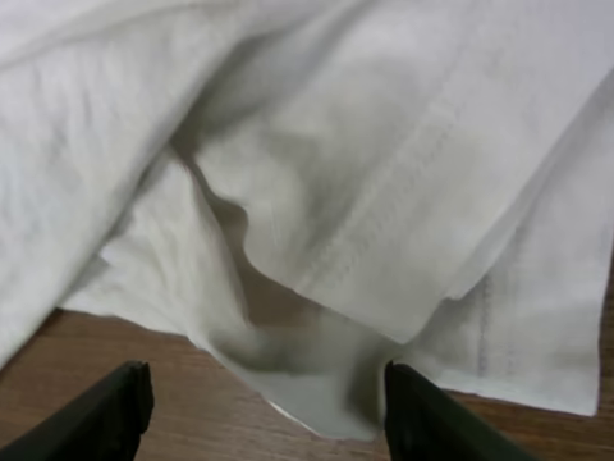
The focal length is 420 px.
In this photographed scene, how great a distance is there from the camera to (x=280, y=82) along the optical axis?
0.112 metres

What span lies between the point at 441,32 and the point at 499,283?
0.061m

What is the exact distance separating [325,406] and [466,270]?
5.2 centimetres

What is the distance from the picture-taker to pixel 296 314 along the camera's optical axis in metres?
0.108

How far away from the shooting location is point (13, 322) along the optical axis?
17.7 cm

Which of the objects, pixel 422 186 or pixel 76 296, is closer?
pixel 422 186

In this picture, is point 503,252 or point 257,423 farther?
point 257,423

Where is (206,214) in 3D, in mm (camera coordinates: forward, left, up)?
(110, 27, 4)

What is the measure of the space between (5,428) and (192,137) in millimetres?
210

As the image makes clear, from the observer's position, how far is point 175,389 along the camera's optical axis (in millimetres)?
156

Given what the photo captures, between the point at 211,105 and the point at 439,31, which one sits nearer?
the point at 439,31

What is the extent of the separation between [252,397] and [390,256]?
3.24 inches

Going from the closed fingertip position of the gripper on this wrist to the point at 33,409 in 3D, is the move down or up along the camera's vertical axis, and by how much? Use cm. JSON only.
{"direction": "down", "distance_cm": 5.6}

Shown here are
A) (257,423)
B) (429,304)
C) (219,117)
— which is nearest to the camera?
(429,304)

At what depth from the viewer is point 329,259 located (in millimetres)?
92

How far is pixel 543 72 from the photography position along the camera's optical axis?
0.092m

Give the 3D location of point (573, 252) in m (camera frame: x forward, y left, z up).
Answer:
(0.100, -0.060, -0.005)

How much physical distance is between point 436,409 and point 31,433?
0.064 metres

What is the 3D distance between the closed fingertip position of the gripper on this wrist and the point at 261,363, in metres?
0.014

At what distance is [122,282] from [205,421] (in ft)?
0.202

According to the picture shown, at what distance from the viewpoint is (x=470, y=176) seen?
0.309 ft

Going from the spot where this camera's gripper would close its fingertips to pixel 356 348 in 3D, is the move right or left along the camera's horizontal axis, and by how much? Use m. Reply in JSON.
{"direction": "right", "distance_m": 0.022}

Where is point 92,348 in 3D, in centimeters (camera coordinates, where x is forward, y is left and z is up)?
(17.0, 9.2, -5.1)

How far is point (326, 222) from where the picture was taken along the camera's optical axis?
3.69 inches

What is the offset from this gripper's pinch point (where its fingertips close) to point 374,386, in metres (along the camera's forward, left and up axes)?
(0.019, -0.027, -0.007)

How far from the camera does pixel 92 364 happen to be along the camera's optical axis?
0.172 metres

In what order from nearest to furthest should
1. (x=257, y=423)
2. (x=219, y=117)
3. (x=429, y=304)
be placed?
1. (x=429, y=304)
2. (x=219, y=117)
3. (x=257, y=423)
